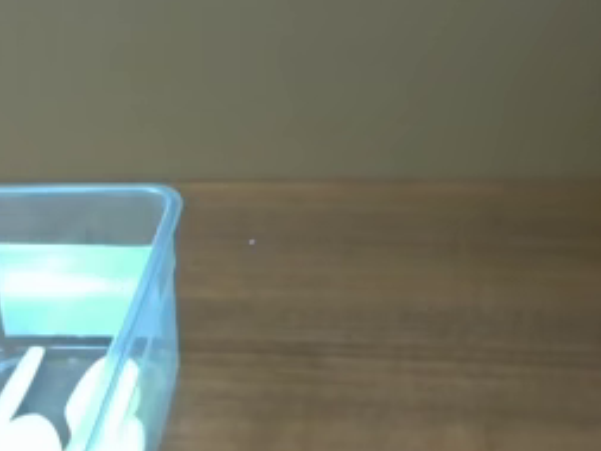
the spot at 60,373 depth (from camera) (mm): 398
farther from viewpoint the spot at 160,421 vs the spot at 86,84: spot at 86,84
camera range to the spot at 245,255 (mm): 520
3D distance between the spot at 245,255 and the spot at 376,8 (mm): 209
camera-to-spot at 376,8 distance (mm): 569
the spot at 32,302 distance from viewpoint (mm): 415
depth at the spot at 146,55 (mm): 593
